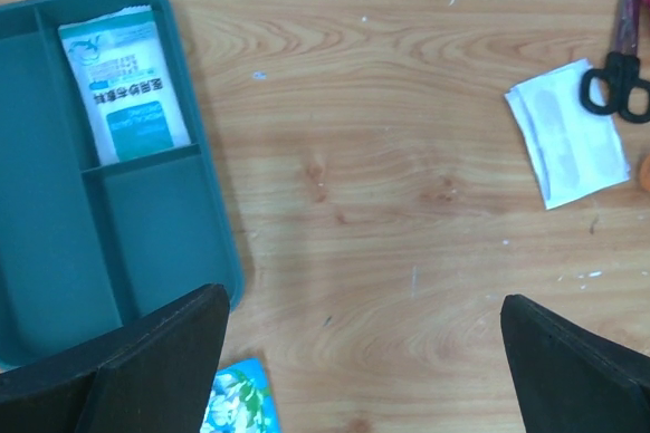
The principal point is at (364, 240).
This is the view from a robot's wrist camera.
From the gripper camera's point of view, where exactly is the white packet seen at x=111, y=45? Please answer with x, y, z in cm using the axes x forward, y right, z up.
(31.1, -16.5, 12.7)

